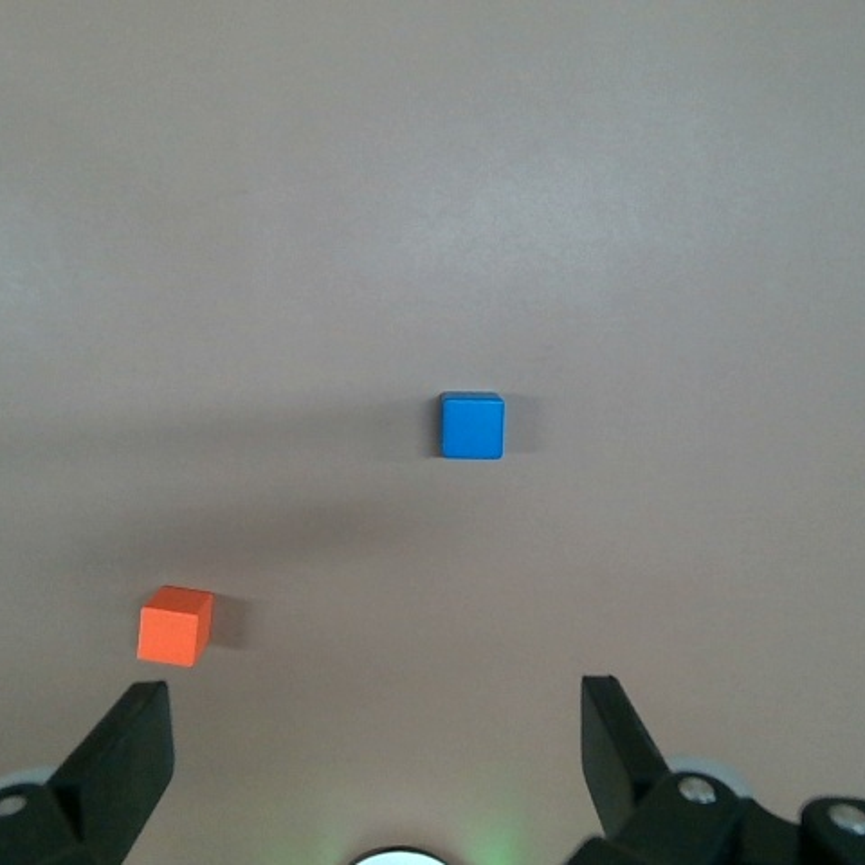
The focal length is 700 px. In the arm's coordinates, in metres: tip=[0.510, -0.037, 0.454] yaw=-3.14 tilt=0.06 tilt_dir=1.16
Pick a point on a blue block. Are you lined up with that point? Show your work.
Blue block: at (471, 427)
Spot straight below the gripper: (418, 412)
Error right in the picture: about 0.044 m
Error up in the picture: about -0.006 m
Picture right, in the arm's axes = (cos(yaw), sin(yaw)) = (cos(-3.14), sin(-3.14)) = (-1.000, -0.002)
Picture up, in the arm's axes = (-sin(yaw), cos(yaw)) = (0.002, -1.000)
Move = error right * picture right + error up * picture up = 0.044 * (-1.000, -0.002) + (-0.006) * (0.002, -1.000) = (-0.044, 0.006) m
Goal = tip + move = (0.510, -0.037) + (-0.044, 0.006) = (0.466, -0.031) m
Distance to move = sqrt((-0.044)^2 + 0.006^2) = 0.044 m
Lined up (within 0.02 m)? 0.044 >= 0.02, so no
